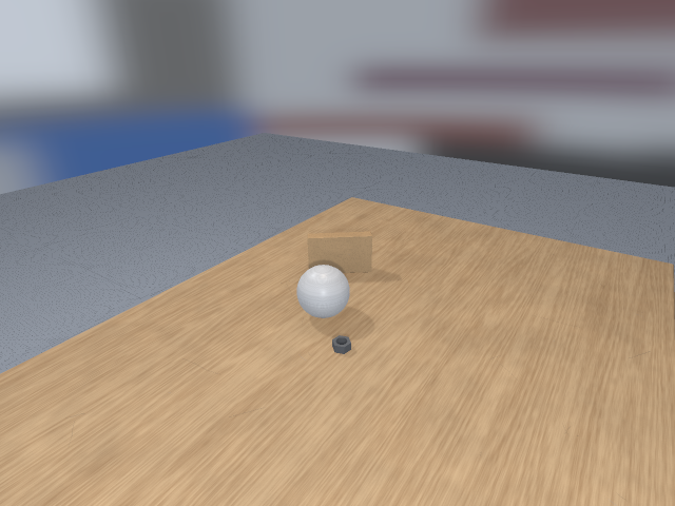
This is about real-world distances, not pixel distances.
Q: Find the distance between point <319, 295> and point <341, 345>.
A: 6.5 cm
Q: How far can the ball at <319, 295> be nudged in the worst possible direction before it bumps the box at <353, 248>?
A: 7.2 cm
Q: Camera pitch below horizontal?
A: 26°
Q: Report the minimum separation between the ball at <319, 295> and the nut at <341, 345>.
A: 3.4 cm
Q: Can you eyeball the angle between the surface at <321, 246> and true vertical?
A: 0°
